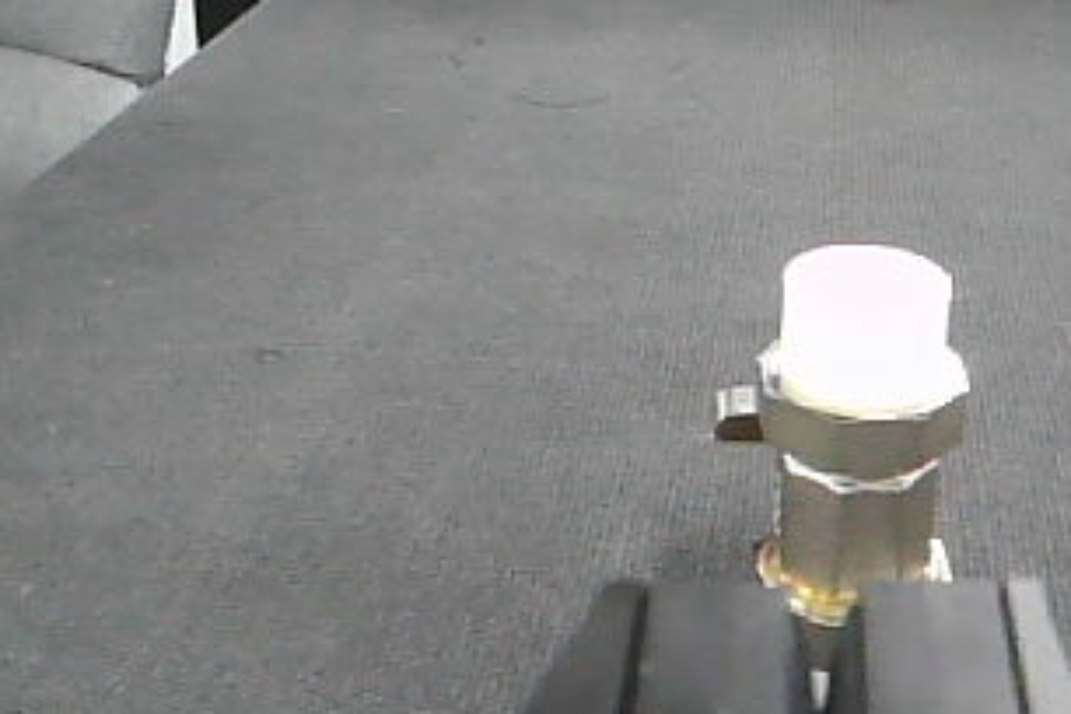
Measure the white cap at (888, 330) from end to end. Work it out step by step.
True span ≈ 3.0 cm
Edge pixels: (782, 330), (946, 330)
Span in the image = 946 − 782 = 164 px
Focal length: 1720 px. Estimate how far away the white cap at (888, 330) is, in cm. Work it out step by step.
Depth = focal length × true span / span in the image = 1720 × 3.0 / 164 = 31.5 cm
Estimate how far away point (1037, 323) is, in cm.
51.9
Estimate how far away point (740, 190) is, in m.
0.612
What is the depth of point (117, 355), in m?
0.469
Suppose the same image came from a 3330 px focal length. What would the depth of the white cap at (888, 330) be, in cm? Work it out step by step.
Depth = focal length × true span / span in the image = 3330 × 3.0 / 164 = 60.9 cm
